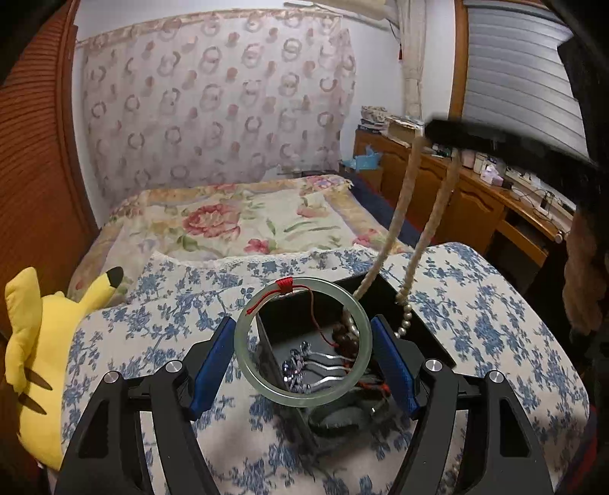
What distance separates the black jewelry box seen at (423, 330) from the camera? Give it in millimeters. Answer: 180 millimeters
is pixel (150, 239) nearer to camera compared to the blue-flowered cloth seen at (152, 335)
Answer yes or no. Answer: no
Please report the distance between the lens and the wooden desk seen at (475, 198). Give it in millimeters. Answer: 1050 millimeters
